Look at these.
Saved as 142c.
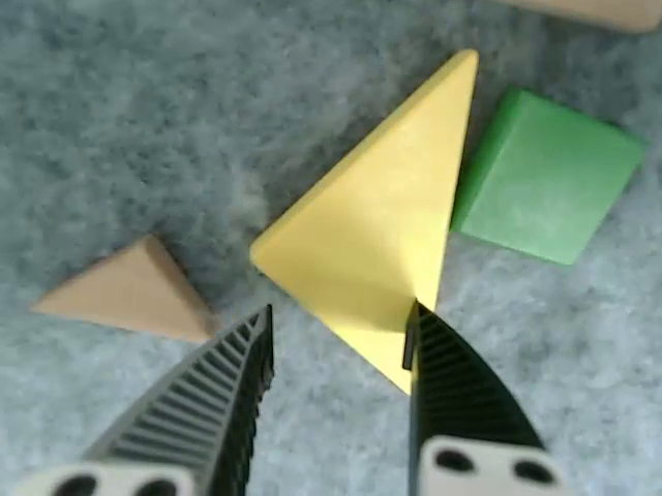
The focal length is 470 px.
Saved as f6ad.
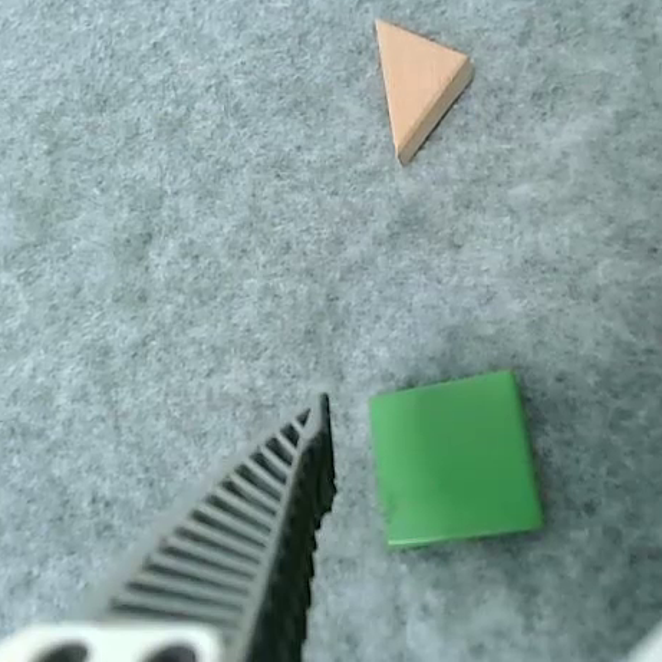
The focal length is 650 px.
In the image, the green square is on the right.
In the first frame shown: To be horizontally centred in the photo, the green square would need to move left.
